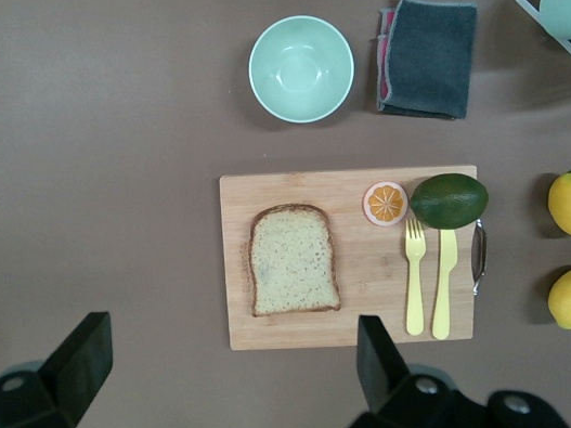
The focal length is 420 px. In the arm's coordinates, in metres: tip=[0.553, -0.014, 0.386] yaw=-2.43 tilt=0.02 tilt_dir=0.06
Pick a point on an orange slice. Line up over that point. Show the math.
Orange slice: pixel (385, 203)
Where the gripper would land: (259, 189)
Offset right in the image ≈ 0.160 m
Offset up in the image ≈ -0.019 m
Image right, in the arm's axes = (cos(yaw), sin(yaw)) = (cos(-2.43), sin(-2.43)) = (-0.757, -0.653)
Image up, in the arm's axes = (-sin(yaw), cos(yaw)) = (0.653, -0.757)
Move = offset right × image right + offset up × image up = 0.160 × (-0.757, -0.653) + (-0.019) × (0.653, -0.757) = (-0.134, -0.090) m
Goal = tip + move = (0.553, -0.014) + (-0.134, -0.090) = (0.419, -0.104) m
Length of the move = √((-0.134)² + (-0.090)²) = 0.161 m
Lined up to begin with (within 0.02 m)? 0.161 ≥ 0.02, so no
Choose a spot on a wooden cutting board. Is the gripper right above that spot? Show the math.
Wooden cutting board: pixel (373, 263)
Where the gripper would land: (259, 189)
Offset right in the image ≈ 0.148 m
Offset up in the image ≈ -0.101 m
Image right, in the arm's axes = (cos(yaw), sin(yaw)) = (cos(-2.43), sin(-2.43)) = (-0.757, -0.653)
Image up, in the arm's axes = (-sin(yaw), cos(yaw)) = (0.653, -0.757)
Move = offset right × image right + offset up × image up = 0.148 × (-0.757, -0.653) + (-0.101) × (0.653, -0.757) = (-0.178, -0.020) m
Goal = tip + move = (0.553, -0.014) + (-0.178, -0.020) = (0.375, -0.034) m
Length of the move = √((-0.178)² + (-0.020)²) = 0.179 m
Lined up (within 0.02 m)? 0.179 ≥ 0.02, so no
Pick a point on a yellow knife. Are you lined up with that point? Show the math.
Yellow knife: pixel (448, 235)
Where the gripper would land: (259, 189)
Offset right in the image ≈ 0.242 m
Offset up in the image ≈ -0.064 m
Image right, in the arm's axes = (cos(yaw), sin(yaw)) = (cos(-2.43), sin(-2.43)) = (-0.757, -0.653)
Image up, in the arm's axes = (-sin(yaw), cos(yaw)) = (0.653, -0.757)
Move = offset right × image right + offset up × image up = 0.242 × (-0.757, -0.653) + (-0.064) × (0.653, -0.757) = (-0.225, -0.110) m
Goal = tip + move = (0.553, -0.014) + (-0.225, -0.110) = (0.328, -0.124) m
Length of the move = √((-0.225)² + (-0.110)²) = 0.250 m
Lined up (within 0.02 m)? 0.250 ≥ 0.02, so no
